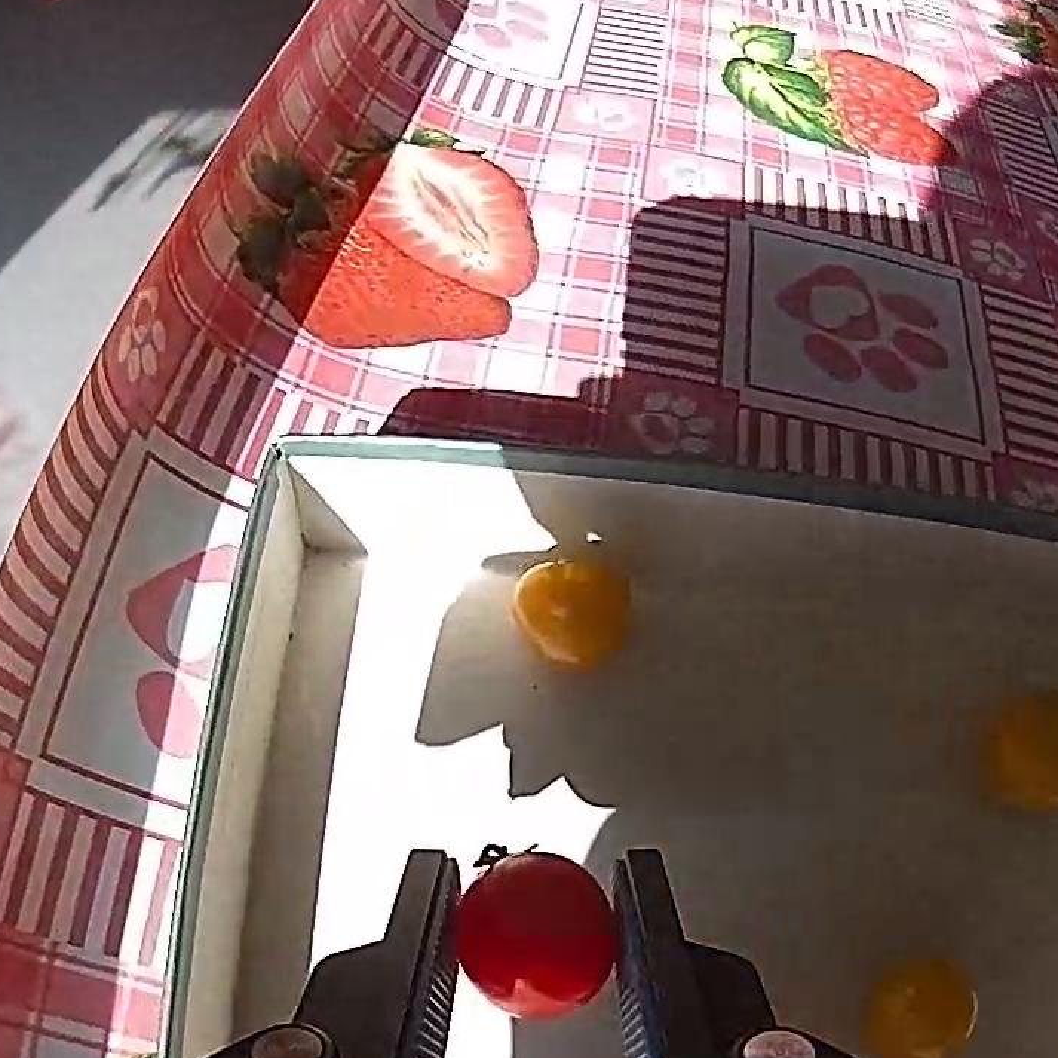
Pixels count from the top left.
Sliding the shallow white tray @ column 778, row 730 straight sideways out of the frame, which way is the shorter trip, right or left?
Right.
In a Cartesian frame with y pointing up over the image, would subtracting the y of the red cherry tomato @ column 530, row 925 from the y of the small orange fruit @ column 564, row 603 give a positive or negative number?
Positive.
